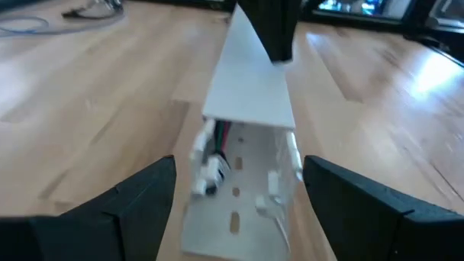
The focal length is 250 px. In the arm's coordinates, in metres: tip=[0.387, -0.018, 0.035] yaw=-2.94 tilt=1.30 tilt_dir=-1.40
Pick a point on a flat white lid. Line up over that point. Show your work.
Flat white lid: pixel (251, 85)
Spot straight below the gripper: (232, 224)
Gap right in the image ~ 0.008 m
Gap up in the image ~ 0.063 m
Image right, in the arm's axes = (cos(yaw), sin(yaw)) = (cos(-2.94), sin(-2.94)) = (-0.980, -0.200)
Image up, in the arm's axes = (-sin(yaw), cos(yaw)) = (0.200, -0.980)
Move = gap right * image right + gap up * image up = 0.008 * (-0.980, -0.200) + 0.063 * (0.200, -0.980) = (0.005, -0.063) m
Target = tip + move = (0.387, -0.018) + (0.005, -0.063) = (0.392, -0.081) m
Distance to move = sqrt(0.005**2 + (-0.063)**2) = 0.063 m
Lined up before moving (within 0.02 m)? 0.063 >= 0.02, so no
